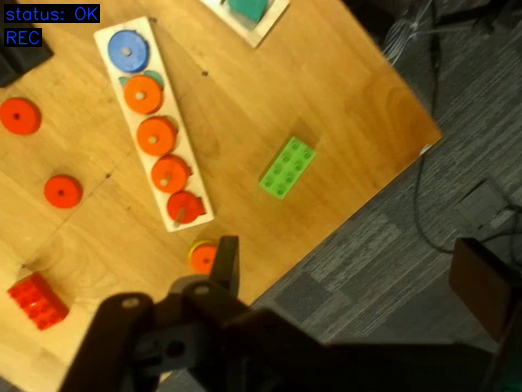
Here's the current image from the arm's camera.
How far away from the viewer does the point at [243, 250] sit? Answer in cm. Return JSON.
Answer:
{"estimate_cm": 47.4}
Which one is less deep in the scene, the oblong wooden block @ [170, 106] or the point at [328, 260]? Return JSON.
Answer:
{"estimate": "oblong wooden block @ [170, 106]"}
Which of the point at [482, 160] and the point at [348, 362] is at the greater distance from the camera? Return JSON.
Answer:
{"estimate": "point at [482, 160]"}
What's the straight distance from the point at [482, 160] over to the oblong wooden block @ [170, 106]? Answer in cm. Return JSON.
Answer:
{"estimate_cm": 125.6}
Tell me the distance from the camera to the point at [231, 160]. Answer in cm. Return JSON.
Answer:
{"estimate_cm": 44.0}
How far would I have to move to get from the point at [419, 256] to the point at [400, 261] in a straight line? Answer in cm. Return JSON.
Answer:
{"estimate_cm": 7.2}
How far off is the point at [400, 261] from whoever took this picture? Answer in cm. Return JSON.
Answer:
{"estimate_cm": 144.7}
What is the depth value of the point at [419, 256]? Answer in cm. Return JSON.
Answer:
{"estimate_cm": 144.4}
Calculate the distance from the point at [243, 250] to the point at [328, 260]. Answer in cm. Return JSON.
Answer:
{"estimate_cm": 101.6}
